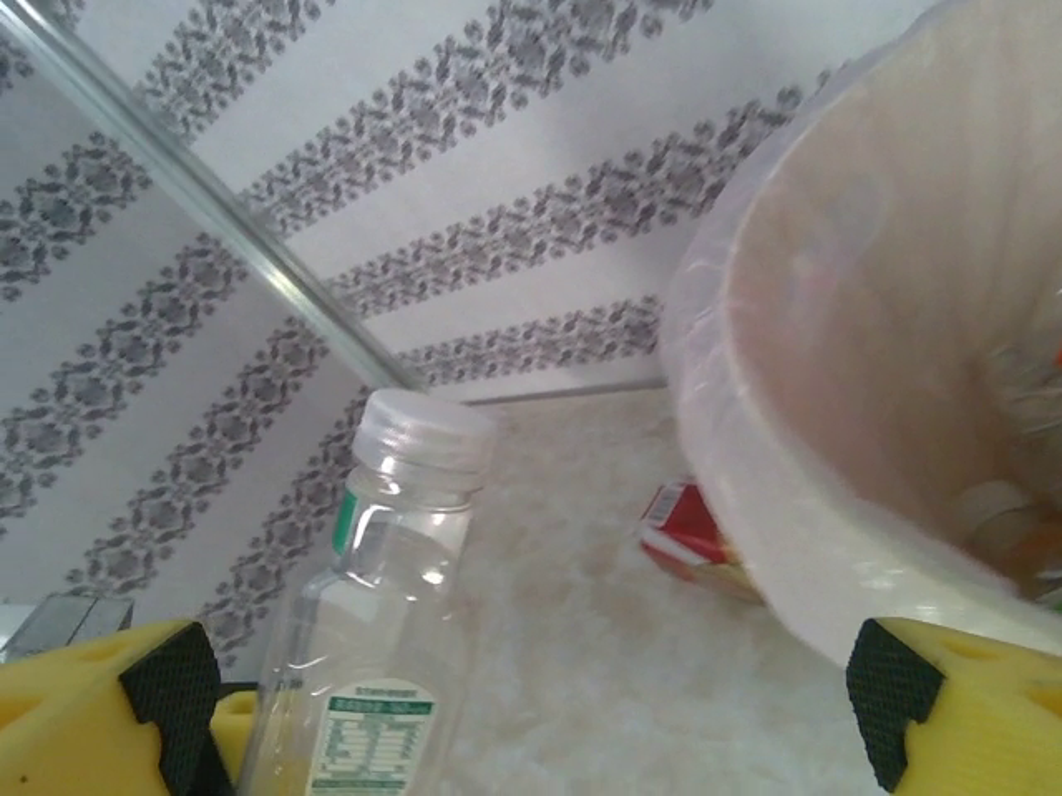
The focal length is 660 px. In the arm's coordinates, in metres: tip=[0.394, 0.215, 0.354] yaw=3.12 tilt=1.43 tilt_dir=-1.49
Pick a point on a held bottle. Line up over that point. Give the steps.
Held bottle: pixel (390, 616)
Going straight down, the gripper lands: below the image
Gap right in the image ≈ -0.075 m
Gap up in the image ≈ 0.059 m
Image right, in the arm's axes = (cos(yaw), sin(yaw)) = (cos(3.12), sin(3.12)) = (-1.000, 0.022)
Image up, in the arm's axes = (-sin(yaw), cos(yaw)) = (-0.022, -1.000)
Move = gap right × image right + gap up × image up = -0.075 × (-1.000, 0.022) + 0.059 × (-0.022, -1.000) = (0.074, -0.061) m
Goal = tip + move = (0.394, 0.215) + (0.074, -0.061) = (0.468, 0.154) m
Length of the move = √(0.074² + (-0.061)²) = 0.096 m
Lined up to begin with (within 0.02 m)? 0.096 ≥ 0.02, so no
